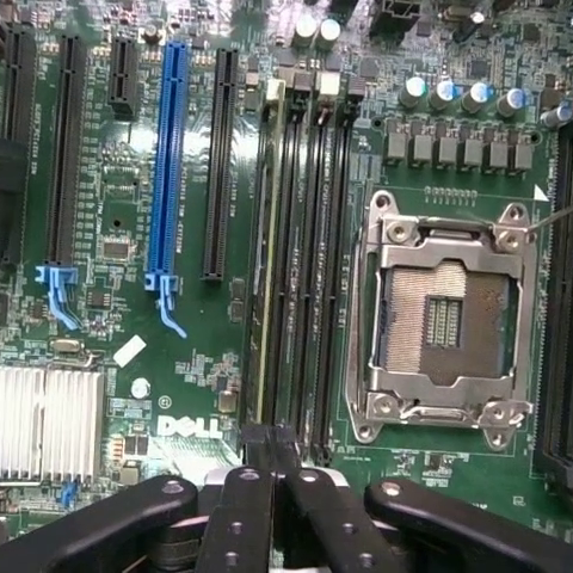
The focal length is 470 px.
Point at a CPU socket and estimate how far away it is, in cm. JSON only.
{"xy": [448, 364], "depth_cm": 19.2}
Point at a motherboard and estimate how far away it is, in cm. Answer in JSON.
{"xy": [183, 221], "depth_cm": 19.1}
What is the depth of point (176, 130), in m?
0.183
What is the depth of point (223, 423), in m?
0.192
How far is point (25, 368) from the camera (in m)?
0.186
